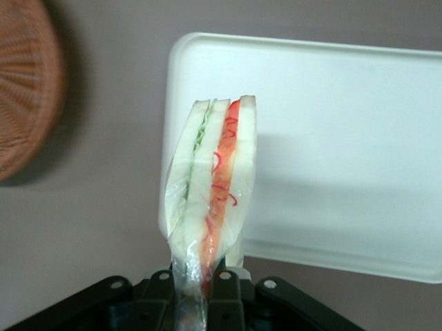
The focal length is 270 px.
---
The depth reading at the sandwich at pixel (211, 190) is 0.14 meters.
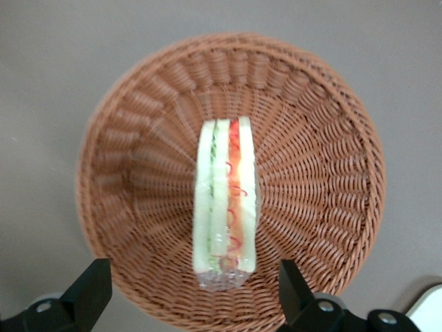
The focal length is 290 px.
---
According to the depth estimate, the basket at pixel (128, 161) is 0.31 meters from the camera.
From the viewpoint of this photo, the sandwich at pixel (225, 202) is 0.21 meters away.
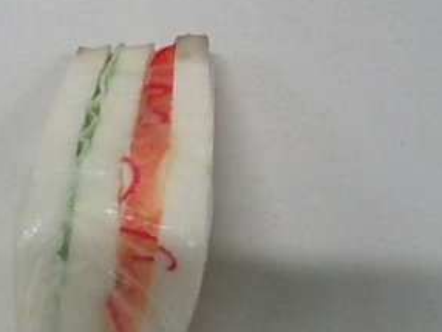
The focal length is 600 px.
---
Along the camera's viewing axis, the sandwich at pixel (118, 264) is 0.13 meters out.
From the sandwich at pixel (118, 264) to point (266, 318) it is 0.11 meters.
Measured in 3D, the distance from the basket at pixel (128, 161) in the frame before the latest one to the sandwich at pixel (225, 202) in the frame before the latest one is 0.15 meters.
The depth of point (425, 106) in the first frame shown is 0.30 meters.
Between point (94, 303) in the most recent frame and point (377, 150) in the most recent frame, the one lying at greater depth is point (377, 150) in the most recent frame.
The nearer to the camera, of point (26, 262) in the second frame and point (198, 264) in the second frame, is point (198, 264) in the second frame.
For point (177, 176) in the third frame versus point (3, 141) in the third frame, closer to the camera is point (177, 176) in the third frame.
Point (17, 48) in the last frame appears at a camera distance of 0.21 meters.
